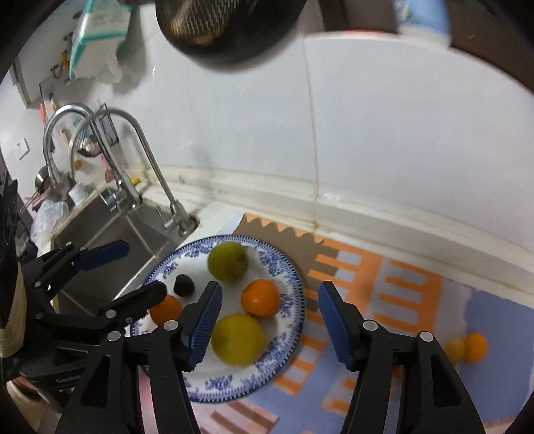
- Suppose a radar at the camera lens pinged once. Would the echo off the faucet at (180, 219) arrive after the echo off the yellow-green fruit at (227, 259)?
(a) yes
(b) no
- (a)
- Would rotating the camera to the left push the faucet further from the centre of view?
(a) yes
(b) no
- (b)
- If both were the same real size, which would look bigger in the photo: the faucet or the yellow-green fruit at (227, 259)?
(a) the faucet
(b) the yellow-green fruit
- (b)
